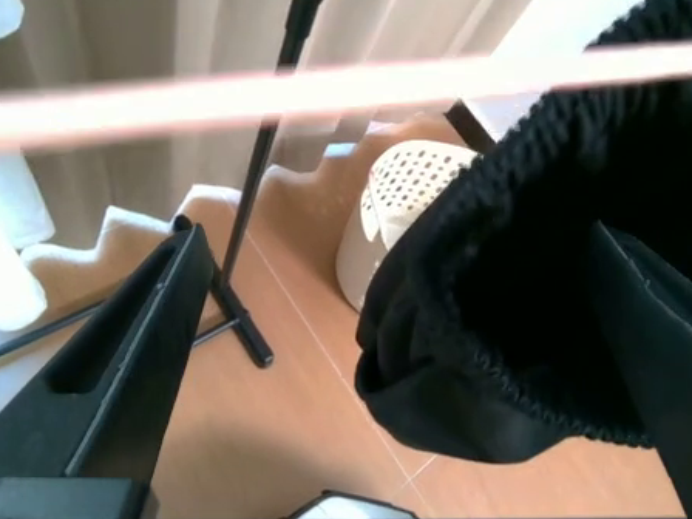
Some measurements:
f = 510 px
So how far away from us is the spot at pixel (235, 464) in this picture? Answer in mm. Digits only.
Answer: 1051
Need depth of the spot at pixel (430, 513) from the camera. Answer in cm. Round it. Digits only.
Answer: 110
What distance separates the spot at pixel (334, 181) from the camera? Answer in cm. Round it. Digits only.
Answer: 150
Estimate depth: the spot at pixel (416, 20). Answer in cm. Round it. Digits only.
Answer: 112
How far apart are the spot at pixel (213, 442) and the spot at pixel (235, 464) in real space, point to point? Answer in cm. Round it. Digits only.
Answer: 6
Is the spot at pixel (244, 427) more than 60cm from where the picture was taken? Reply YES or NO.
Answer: YES
